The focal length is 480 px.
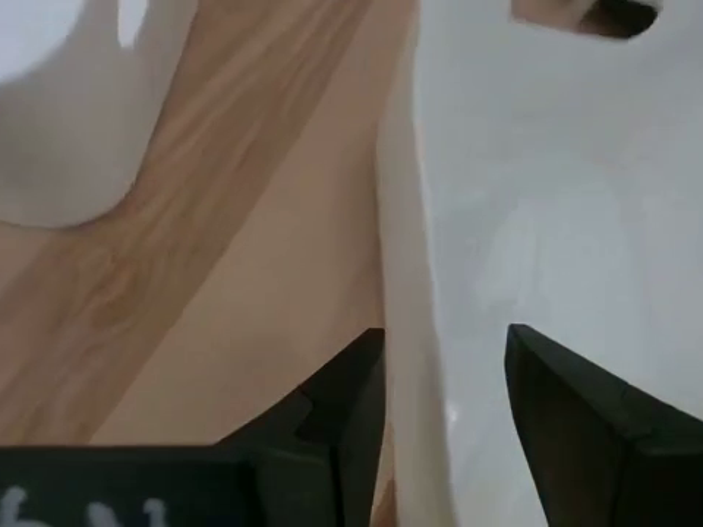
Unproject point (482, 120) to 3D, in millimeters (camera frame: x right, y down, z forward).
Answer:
(60, -65, 208)

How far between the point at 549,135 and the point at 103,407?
212 millimetres

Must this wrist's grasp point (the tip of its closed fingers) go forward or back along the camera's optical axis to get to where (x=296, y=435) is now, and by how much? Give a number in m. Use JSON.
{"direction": "back", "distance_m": 0.049}

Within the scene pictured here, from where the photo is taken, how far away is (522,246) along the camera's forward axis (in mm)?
197

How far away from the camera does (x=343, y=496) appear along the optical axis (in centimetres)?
6.4

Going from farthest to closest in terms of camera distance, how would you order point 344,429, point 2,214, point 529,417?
point 2,214, point 529,417, point 344,429

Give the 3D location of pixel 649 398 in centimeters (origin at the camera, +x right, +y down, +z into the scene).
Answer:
(4.4, 2.0, 6.4)

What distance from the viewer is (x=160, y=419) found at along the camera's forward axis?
15.7 centimetres

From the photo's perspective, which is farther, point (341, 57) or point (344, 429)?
point (341, 57)

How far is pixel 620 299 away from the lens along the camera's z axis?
200mm

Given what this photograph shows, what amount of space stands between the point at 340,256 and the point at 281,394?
57 millimetres

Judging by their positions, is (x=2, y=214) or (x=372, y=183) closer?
(x=2, y=214)

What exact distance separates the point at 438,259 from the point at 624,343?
3.66 inches

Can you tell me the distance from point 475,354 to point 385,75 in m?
0.137

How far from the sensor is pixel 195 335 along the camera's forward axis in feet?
0.549

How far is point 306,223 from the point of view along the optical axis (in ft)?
0.622

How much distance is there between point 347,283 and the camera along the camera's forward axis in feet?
0.607

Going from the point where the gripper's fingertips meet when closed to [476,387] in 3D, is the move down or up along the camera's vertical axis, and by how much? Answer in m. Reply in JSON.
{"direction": "down", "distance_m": 0.028}

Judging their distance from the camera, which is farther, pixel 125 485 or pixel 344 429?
pixel 344 429

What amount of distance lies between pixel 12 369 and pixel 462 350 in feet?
0.489

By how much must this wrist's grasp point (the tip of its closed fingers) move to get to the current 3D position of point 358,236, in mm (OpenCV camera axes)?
(-18, -30, 85)

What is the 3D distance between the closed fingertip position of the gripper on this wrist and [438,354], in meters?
0.068

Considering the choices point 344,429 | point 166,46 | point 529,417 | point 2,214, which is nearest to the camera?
point 344,429

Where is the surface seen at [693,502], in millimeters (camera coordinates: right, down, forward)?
(35, 24, 44)

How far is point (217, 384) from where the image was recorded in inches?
6.45

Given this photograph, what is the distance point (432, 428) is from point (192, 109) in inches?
6.15

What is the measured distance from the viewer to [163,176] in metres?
0.183
